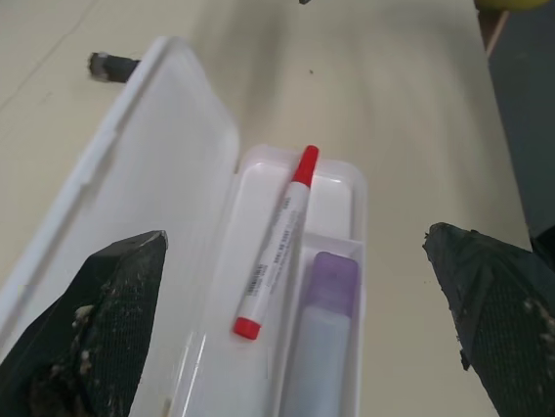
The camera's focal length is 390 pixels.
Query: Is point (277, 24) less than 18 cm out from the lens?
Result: no
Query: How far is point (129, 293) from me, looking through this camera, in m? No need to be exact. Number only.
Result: 0.08
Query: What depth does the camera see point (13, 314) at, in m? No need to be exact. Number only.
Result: 0.11
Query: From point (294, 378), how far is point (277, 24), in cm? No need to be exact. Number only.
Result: 32
